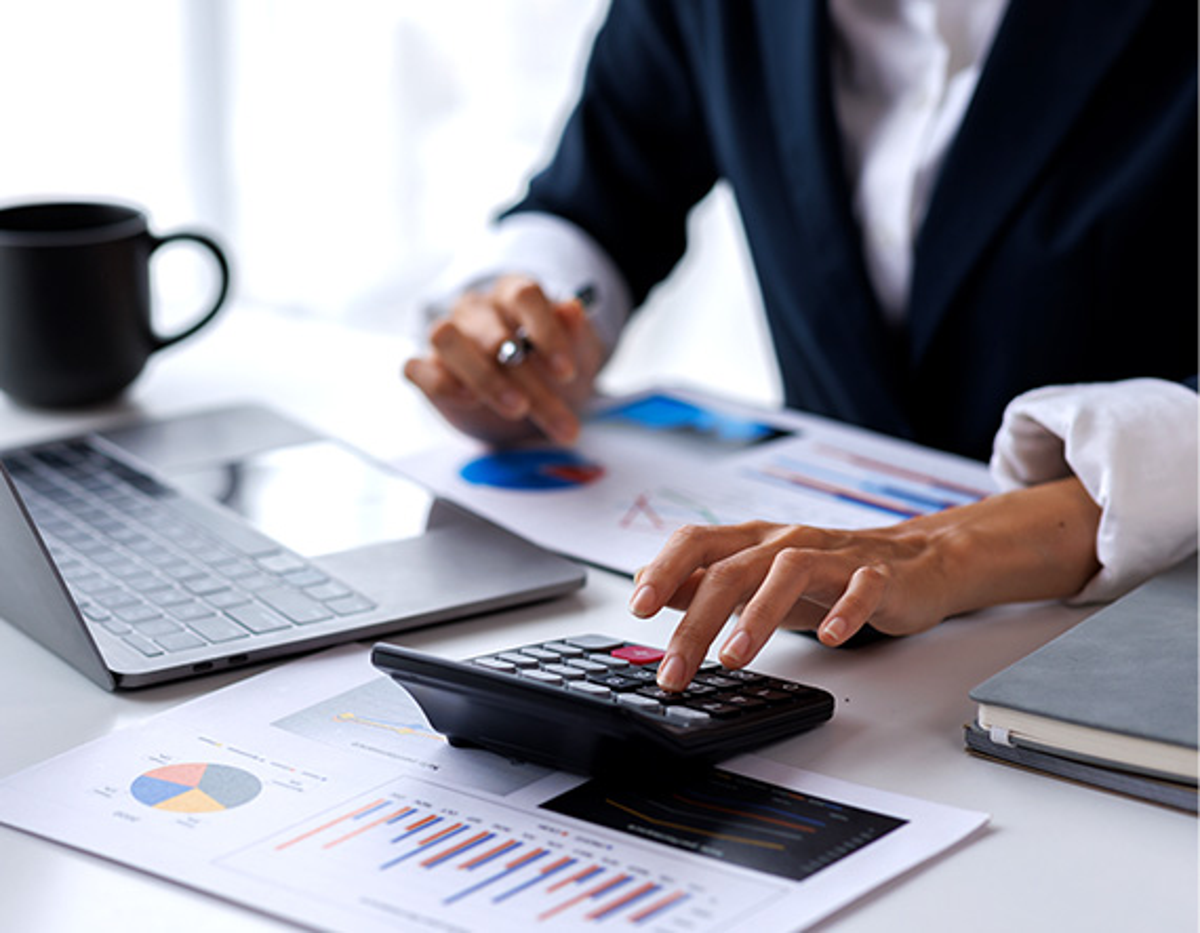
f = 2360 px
**Question:** Sanity check: how long is the financial report paper at column 695, row 474 really (m)?
**Answer:** close to 0.287 m

**Question:** Please tell me the depth of the gray notebook at column 1106, row 689 as seen from the camera. Measure in m.
**Answer:** Depth: 0.868 m.

**Question:** How wide must the gripper open to fit around the white shirt cuff at column 1112, row 468 (m)?
**Answer:** I'd estimate 0.095 m.

**Question:** Give an estimate of the distance between the financial report paper at column 695, row 474 and the black calculator at column 598, row 706. Measure in m.
**Answer:** The distance is about 0.361 m.

